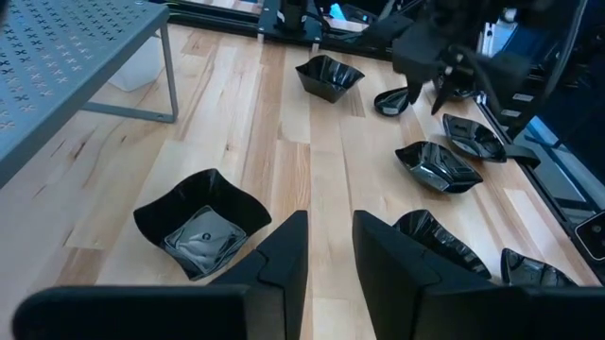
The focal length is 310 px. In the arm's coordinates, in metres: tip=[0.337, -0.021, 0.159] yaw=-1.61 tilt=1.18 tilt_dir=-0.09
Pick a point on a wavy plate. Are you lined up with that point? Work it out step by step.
Wavy plate: pixel (201, 225)
Where the gripper would land if it went straight down: below the image
Offset right in the image ~ -0.088 m
Offset up in the image ~ 0.110 m
Image right, in the arm's axes = (cos(yaw), sin(yaw)) = (cos(-1.61), sin(-1.61)) = (-0.039, -0.999)
Image up, in the arm's axes = (-sin(yaw), cos(yaw)) = (0.999, -0.039)
Move = offset right * image right + offset up * image up = -0.088 * (-0.039, -0.999) + 0.110 * (0.999, -0.039) = (0.113, 0.084) m
Target = tip + move = (0.337, -0.021) + (0.113, 0.084) = (0.450, 0.063) m
Length of the move = sqrt(0.113**2 + 0.084**2) = 0.141 m
Lined up (within 0.02 m)? 0.141 >= 0.02, so no
